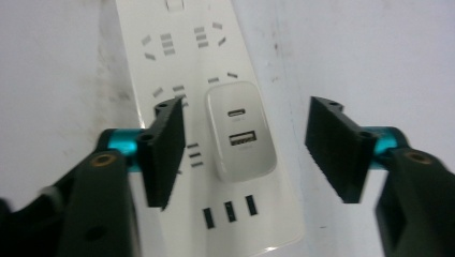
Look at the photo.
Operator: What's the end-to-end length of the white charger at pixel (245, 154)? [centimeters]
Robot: I'd say 6.7 centimeters.
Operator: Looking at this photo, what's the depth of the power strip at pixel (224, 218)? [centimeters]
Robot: Its depth is about 14.6 centimeters.
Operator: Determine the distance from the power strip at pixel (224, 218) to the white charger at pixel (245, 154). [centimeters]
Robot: I get 4.3 centimeters.
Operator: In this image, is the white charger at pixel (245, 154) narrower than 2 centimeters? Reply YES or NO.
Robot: NO.
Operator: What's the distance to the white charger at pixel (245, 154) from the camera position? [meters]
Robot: It's 0.156 meters away.
